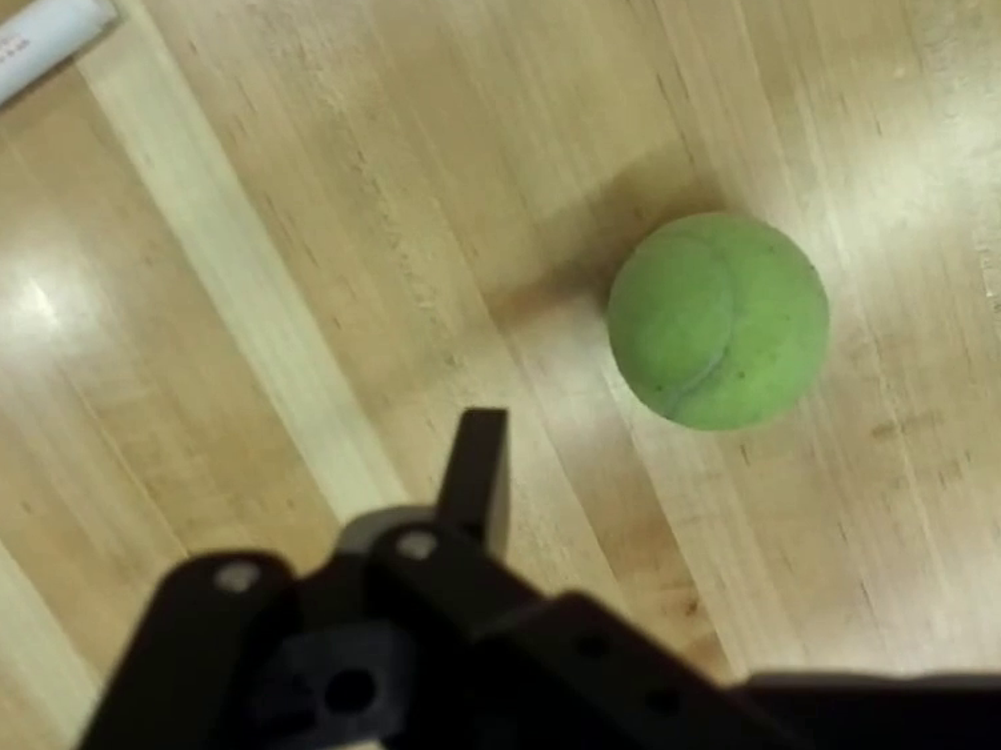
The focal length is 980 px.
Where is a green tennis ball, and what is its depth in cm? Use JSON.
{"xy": [717, 300], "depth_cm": 26.1}
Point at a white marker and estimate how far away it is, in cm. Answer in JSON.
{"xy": [60, 23], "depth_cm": 26.2}
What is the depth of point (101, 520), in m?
0.326
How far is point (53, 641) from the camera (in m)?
0.339
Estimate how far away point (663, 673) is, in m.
0.086
